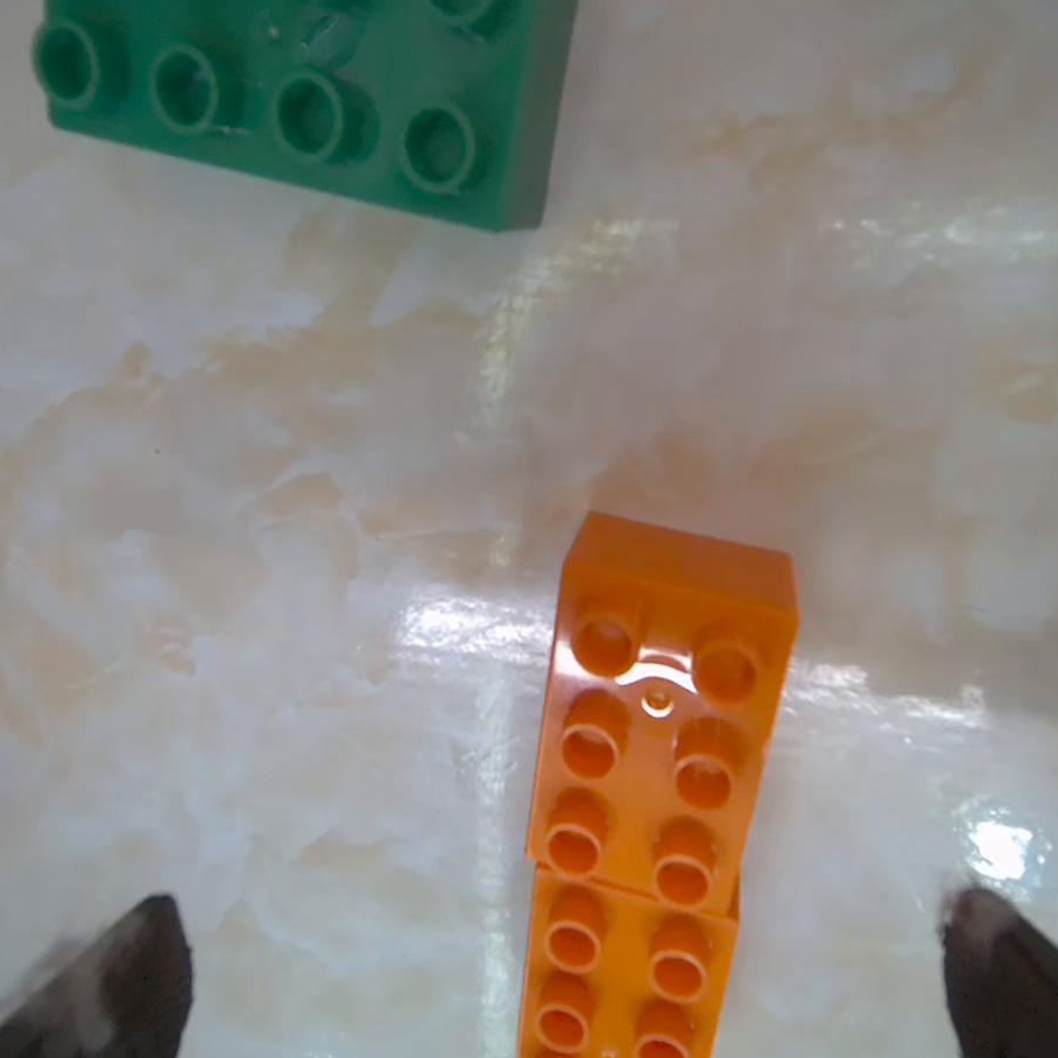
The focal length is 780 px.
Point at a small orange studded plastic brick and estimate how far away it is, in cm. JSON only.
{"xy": [672, 628], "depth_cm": 10.4}
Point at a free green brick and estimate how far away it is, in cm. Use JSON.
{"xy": [315, 32], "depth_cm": 9.3}
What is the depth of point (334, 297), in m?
0.123
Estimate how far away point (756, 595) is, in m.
0.103
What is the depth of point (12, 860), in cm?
17.5
